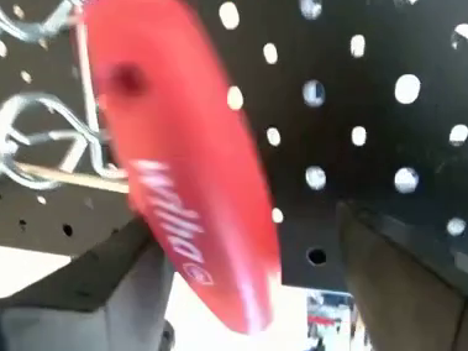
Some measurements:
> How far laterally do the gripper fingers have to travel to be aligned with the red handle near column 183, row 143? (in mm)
17 mm left.
